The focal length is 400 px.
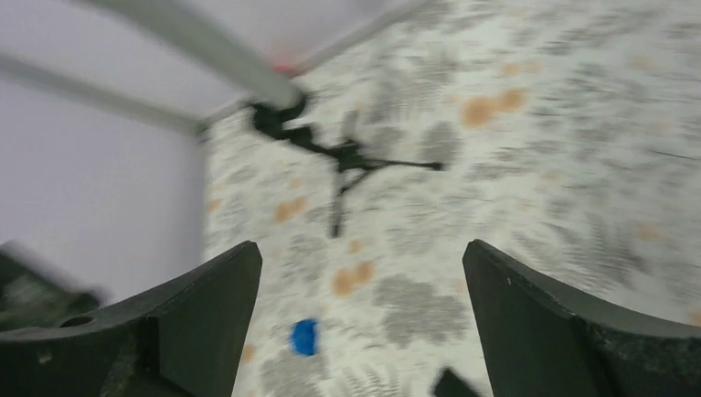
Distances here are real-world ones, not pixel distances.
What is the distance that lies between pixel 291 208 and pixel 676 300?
1.666ft

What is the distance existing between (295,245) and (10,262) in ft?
1.29

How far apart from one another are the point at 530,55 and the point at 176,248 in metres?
0.78

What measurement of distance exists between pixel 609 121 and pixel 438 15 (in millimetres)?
268

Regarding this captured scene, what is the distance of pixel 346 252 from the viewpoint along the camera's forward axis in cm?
55.9

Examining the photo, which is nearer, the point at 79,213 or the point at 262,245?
the point at 262,245

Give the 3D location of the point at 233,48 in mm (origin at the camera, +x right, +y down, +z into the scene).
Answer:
(-91, -117, 313)

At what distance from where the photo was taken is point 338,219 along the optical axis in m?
0.58

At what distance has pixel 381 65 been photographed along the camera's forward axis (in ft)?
1.91

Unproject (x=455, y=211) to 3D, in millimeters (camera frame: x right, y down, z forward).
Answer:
(124, 16, 461)

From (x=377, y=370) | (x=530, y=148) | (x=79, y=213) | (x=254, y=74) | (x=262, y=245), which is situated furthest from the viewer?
(x=79, y=213)

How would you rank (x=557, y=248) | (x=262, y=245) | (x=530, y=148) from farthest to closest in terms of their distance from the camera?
(x=262, y=245), (x=530, y=148), (x=557, y=248)

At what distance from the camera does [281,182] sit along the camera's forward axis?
27.06 inches

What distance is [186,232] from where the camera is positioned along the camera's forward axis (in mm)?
902

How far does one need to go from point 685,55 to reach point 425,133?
26.7cm

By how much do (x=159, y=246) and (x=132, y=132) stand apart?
0.25 meters

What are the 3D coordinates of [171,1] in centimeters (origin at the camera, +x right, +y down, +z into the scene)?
(-12.1, -13.4, 27.1)

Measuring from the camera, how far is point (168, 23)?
0.897 feet

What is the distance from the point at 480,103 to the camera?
465 millimetres

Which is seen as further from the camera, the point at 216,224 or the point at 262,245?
the point at 216,224

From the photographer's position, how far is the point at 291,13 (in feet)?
1.98

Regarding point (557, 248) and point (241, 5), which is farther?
point (241, 5)

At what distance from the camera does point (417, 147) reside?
0.51 meters
